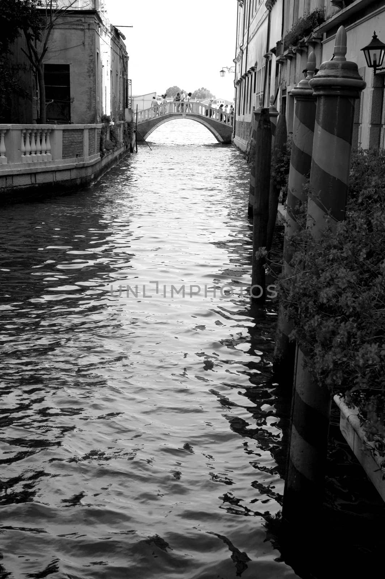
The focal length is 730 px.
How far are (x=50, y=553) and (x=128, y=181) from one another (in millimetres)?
16249

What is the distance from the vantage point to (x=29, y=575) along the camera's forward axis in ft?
9.21

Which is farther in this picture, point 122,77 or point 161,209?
point 122,77

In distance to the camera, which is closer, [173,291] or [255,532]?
[255,532]

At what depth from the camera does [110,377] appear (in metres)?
4.81

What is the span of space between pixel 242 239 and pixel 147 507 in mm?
7185

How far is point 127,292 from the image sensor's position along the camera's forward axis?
7.02m

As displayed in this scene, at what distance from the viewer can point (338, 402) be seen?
10.9 feet

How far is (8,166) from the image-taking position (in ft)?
41.3

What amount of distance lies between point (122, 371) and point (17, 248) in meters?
4.42

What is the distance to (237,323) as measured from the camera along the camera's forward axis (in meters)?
6.18

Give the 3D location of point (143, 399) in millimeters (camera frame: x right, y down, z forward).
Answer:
(-305, 677, 4504)

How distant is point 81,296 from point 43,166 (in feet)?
25.8

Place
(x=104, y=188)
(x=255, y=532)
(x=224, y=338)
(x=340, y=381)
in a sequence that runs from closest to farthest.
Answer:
(x=340, y=381) → (x=255, y=532) → (x=224, y=338) → (x=104, y=188)

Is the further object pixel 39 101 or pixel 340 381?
pixel 39 101

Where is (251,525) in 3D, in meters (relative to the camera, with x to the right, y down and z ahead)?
(0.26, 1.03, 3.20)

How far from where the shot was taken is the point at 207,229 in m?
11.1

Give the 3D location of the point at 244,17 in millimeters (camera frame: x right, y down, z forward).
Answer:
(2780, -14661, 39375)

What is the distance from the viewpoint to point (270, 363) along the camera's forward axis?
17.2 ft

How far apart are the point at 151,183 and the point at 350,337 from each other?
53.8ft

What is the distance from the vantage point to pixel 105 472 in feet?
11.8

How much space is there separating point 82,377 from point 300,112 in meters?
2.17

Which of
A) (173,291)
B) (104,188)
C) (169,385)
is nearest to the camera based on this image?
(169,385)
